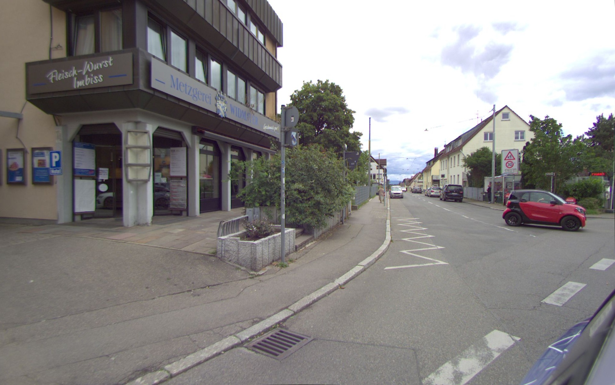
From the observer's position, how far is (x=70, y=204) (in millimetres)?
8320

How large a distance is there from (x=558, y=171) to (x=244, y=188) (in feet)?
84.4

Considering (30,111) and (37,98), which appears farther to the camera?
(30,111)

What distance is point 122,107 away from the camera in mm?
7471

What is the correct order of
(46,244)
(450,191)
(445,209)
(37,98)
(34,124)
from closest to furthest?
1. (46,244)
2. (37,98)
3. (34,124)
4. (445,209)
5. (450,191)

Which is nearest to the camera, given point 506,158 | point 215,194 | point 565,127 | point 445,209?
point 215,194

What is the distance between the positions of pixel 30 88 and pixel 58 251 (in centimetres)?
469

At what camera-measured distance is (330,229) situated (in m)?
10.8

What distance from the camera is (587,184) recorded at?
24.8 meters

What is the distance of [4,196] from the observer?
9037 millimetres

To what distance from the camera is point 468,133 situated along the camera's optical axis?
48175mm

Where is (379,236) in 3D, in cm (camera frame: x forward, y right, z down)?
(975, 233, 141)

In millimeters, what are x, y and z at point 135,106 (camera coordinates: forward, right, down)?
(7338, -3889, -1832)

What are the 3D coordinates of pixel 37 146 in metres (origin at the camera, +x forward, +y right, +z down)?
(8.68, -7.24, -1.12)

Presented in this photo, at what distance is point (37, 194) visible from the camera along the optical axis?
343 inches

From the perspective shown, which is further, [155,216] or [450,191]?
[450,191]

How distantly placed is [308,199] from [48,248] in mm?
6002

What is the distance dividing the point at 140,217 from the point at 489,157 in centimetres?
3540

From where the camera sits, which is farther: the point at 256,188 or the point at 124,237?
the point at 256,188

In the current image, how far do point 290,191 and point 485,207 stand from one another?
2082cm

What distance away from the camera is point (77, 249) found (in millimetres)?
5578

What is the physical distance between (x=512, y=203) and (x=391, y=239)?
24.8 ft

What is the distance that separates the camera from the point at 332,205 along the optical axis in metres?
9.65
